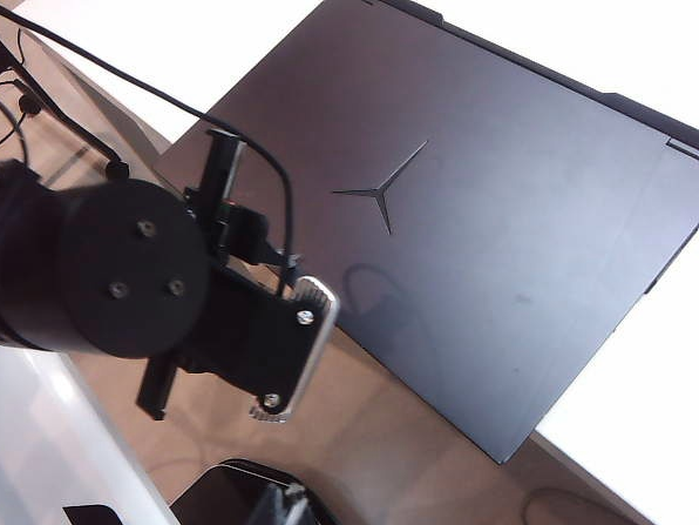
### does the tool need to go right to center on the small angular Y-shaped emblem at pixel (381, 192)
Yep.

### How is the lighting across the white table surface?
It is very bright, so the white surface looks washed out with almost no detail.

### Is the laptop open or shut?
The laptop is shut.

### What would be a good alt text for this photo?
A black robot gripper beside a dark laptop with a three-pointed logo, resting on a white table.

